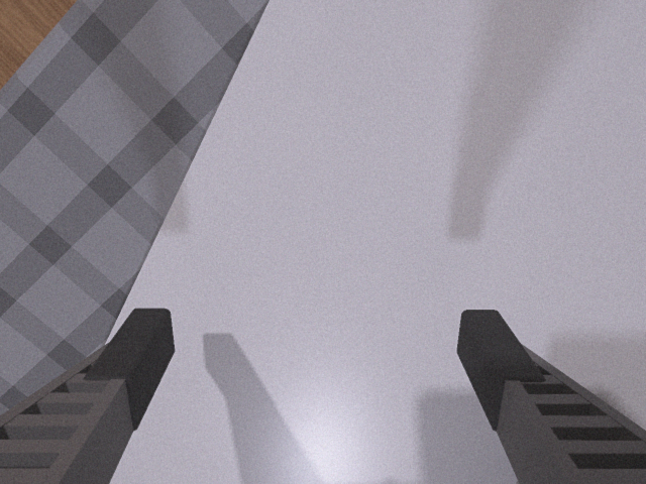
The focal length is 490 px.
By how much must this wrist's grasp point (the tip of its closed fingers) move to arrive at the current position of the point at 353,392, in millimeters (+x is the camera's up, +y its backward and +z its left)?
(-24, -31, -11)

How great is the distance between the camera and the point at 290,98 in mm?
114

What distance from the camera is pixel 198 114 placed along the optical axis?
11.8 centimetres

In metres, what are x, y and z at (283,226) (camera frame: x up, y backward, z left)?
(0.004, -0.125, 0.010)

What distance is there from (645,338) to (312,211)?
3.94 inches

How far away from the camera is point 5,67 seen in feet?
2.363

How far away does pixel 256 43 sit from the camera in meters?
0.110

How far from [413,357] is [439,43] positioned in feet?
0.272

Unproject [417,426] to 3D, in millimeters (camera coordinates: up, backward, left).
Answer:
(-56, -147, -29)

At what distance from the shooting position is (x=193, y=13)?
11.0 centimetres

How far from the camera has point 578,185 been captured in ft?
0.397

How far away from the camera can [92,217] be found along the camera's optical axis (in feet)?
0.417

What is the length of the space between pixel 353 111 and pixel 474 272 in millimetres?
53

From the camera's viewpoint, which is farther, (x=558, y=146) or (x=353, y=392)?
(x=353, y=392)

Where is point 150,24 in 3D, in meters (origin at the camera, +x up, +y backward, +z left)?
(0.049, -0.111, 0.039)

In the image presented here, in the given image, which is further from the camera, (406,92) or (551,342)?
(551,342)

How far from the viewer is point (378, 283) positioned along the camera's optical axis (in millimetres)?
131

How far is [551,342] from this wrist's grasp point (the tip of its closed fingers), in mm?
71

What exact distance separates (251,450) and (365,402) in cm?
3.9

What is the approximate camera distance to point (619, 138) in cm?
11.7

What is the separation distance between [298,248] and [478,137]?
0.053m

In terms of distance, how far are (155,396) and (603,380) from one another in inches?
5.16

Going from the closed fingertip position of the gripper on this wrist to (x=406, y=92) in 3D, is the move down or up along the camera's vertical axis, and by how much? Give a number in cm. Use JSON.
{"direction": "up", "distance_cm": 5.6}

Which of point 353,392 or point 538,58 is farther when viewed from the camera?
point 353,392
